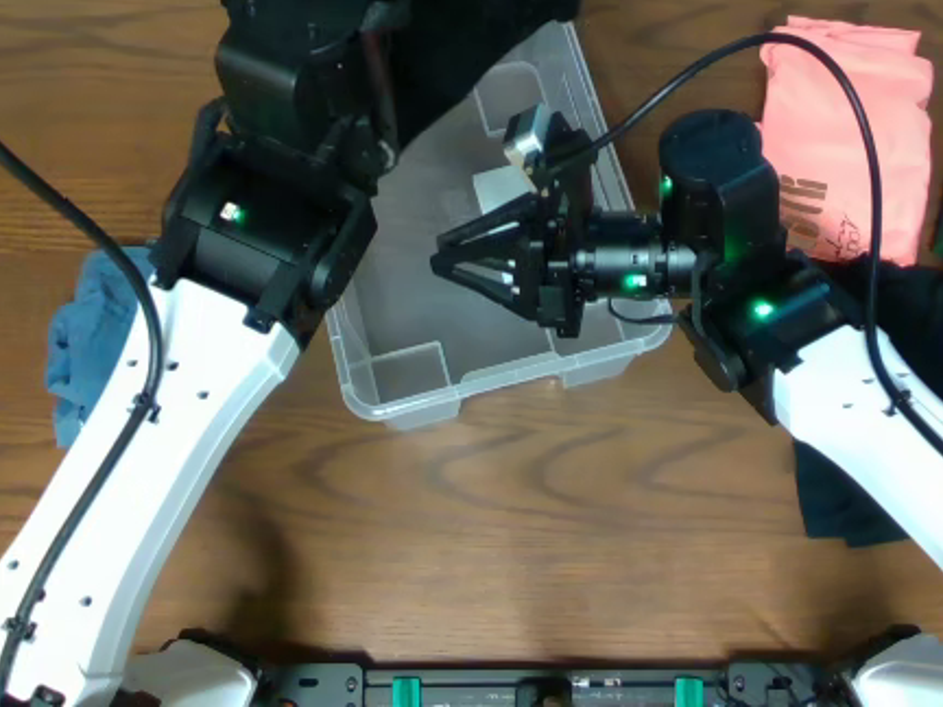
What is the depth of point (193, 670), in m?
0.613
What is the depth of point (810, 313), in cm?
56.2
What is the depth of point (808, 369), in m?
0.536
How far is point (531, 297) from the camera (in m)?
0.649
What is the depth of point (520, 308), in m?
0.660
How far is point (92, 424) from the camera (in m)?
0.420
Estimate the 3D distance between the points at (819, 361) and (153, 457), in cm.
34.4
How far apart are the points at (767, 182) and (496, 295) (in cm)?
20.0
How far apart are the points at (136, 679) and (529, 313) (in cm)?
31.7
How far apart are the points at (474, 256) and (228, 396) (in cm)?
25.7
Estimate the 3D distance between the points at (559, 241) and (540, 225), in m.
0.016
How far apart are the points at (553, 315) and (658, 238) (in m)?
0.083
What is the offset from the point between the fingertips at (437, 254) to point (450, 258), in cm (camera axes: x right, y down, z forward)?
1.0, 0.4, -1.7
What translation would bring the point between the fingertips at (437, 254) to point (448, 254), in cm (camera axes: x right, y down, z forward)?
0.8, 0.1, -1.9
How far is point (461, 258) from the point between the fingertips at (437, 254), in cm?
2.7
